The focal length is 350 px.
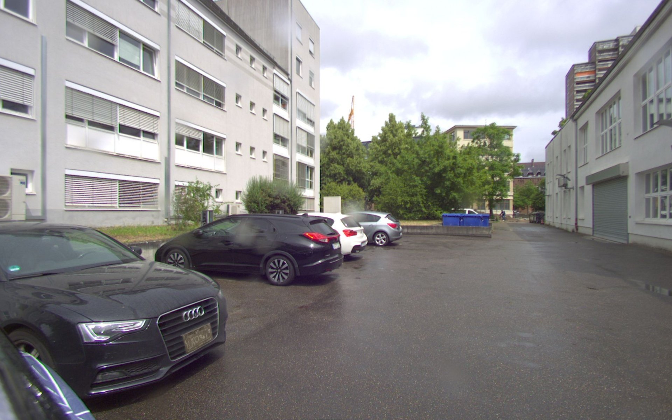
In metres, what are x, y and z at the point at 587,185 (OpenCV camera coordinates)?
(17.35, -1.51, 23.61)

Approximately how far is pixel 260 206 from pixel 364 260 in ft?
27.1

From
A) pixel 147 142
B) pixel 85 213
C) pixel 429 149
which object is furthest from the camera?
pixel 429 149

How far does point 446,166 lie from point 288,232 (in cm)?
2209

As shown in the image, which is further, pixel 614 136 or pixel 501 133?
pixel 501 133

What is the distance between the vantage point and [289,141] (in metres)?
29.8

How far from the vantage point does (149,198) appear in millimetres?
19247

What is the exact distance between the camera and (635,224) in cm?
1575

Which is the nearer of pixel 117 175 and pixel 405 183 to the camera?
pixel 117 175

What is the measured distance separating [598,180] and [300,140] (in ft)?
72.8

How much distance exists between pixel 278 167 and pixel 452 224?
549 inches

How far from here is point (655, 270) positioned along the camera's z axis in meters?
8.62

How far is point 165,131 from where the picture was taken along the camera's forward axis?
1674 centimetres

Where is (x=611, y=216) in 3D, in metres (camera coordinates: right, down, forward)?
(15.23, 0.41, 18.92)

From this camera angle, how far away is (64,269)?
176 inches

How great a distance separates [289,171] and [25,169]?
64.8 feet

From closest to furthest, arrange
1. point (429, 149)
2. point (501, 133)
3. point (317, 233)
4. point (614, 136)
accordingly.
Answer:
point (317, 233)
point (614, 136)
point (429, 149)
point (501, 133)

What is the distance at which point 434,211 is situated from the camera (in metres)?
27.7

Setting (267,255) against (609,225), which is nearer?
(267,255)

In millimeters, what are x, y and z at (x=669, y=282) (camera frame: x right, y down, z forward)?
(7013, 1486, 7224)

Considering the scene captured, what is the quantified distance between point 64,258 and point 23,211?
8471mm

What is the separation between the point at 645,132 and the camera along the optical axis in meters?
15.3

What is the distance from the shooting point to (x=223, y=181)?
2096cm
